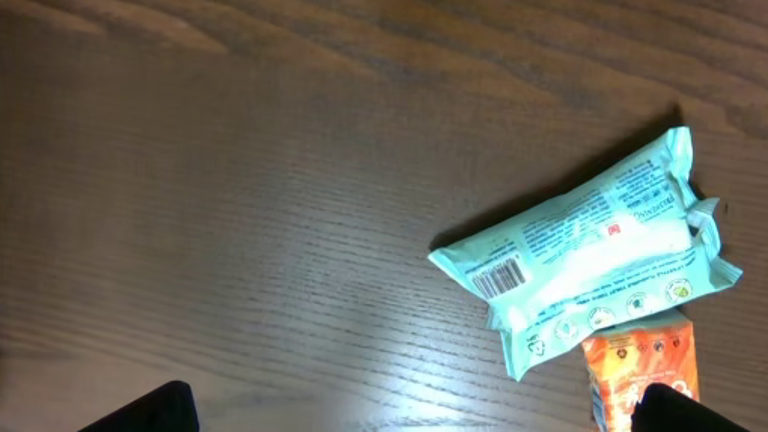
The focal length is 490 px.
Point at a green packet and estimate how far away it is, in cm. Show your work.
Location: (603, 258)
Edge pixels: (489, 317), (716, 199)
Apparent span = √((716 - 489)² + (317 - 199)²) = 256 px
Actual span ≈ 12.2 cm
Distance = focal length · actual span / apparent span = 490 · 12.2 / 256 = 23.4 cm
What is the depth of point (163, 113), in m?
0.245
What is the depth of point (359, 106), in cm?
23.9
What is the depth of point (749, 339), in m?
0.264
